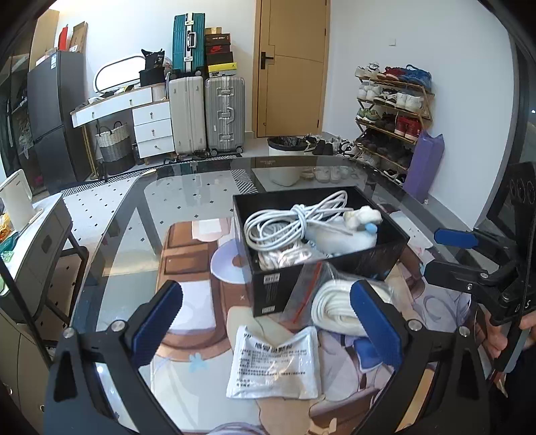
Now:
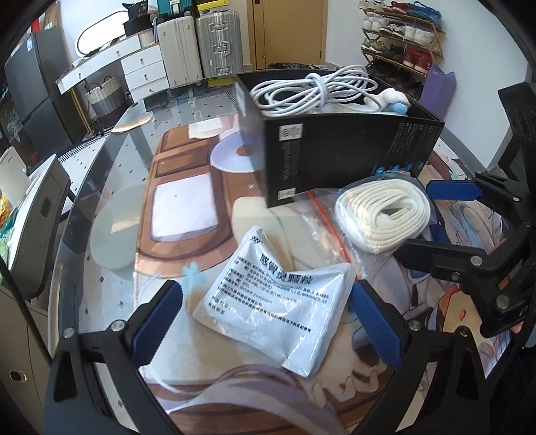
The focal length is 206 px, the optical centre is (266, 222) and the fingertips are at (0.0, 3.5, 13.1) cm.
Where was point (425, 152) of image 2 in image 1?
[391, 262]
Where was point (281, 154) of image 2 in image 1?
[264, 290]
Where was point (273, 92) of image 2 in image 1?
[264, 224]
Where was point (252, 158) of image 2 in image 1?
[244, 270]
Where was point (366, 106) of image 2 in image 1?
[343, 224]
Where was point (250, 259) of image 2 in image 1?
[249, 348]
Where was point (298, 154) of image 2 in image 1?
[276, 290]
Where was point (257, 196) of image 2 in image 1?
[246, 306]
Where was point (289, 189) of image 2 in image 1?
[270, 307]
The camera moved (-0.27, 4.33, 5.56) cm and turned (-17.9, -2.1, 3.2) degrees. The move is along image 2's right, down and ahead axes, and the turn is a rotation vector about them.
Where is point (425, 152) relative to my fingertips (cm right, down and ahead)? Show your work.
In image 1: (391, 262)
Lens distortion: too large to triangulate
Depth by eye ≈ 14.9 cm
Right of the camera ≈ 15.6 cm
Down from the camera ≈ -6.8 cm
From the fingertips = (right, down, depth) - fingertips = (15.6, -6.8, 14.9) - (0.0, 3.5, 13.1) = (15.6, -10.3, 1.8) cm
Between the fingers? no
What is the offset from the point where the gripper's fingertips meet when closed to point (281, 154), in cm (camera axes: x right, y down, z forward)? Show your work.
In image 1: (264, 290)
Lens distortion: too large to triangulate
Depth by eye ≈ 11.7 cm
Right of the camera = (x - centre x) · depth / focal length = (281 - 266) · 11.7 / 206 = 0.9 cm
Down from the camera = (y - centre y) · depth / focal length = (154 - 222) · 11.7 / 206 = -3.9 cm
From the fingertips = (right, down, depth) - fingertips = (0.9, -3.9, 11.7) - (0.0, 3.5, 13.1) = (0.9, -7.4, -1.4) cm
Between the fingers? no
